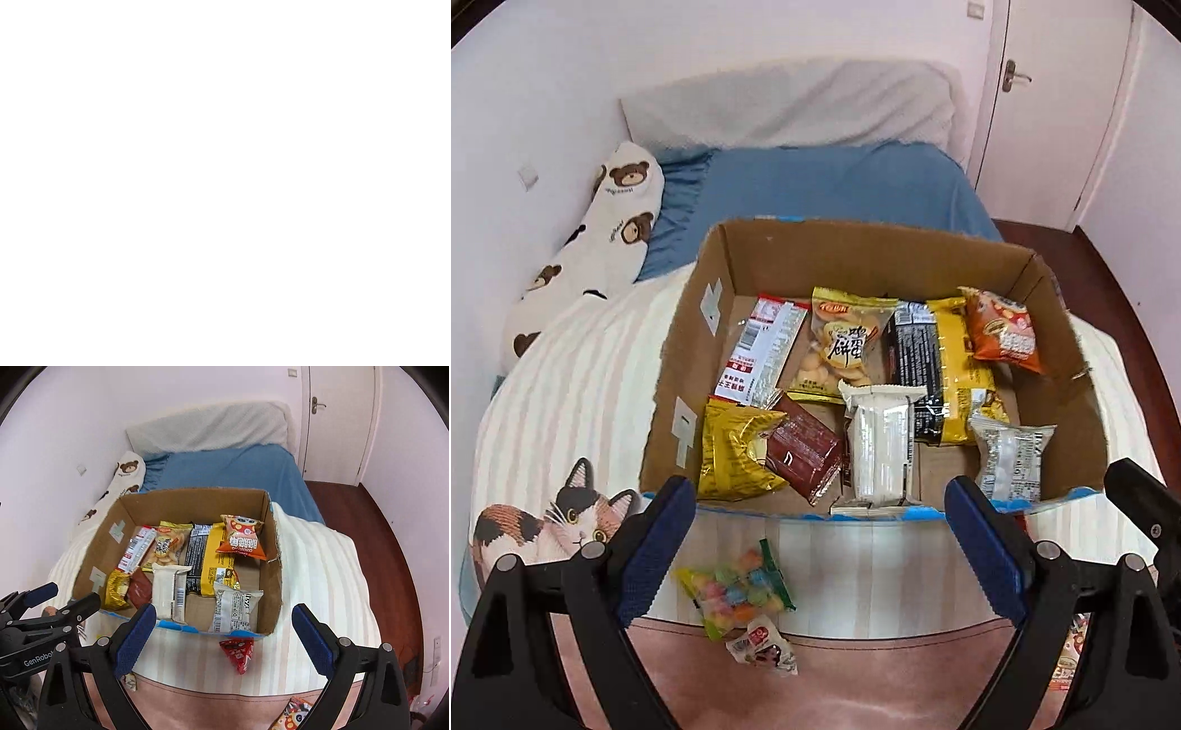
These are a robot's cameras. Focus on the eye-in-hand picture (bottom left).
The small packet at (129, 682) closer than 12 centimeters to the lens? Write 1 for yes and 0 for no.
0
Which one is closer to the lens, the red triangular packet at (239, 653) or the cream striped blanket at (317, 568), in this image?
The red triangular packet
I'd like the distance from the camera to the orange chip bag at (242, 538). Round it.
About 28 centimeters
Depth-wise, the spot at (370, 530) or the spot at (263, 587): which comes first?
The spot at (263, 587)
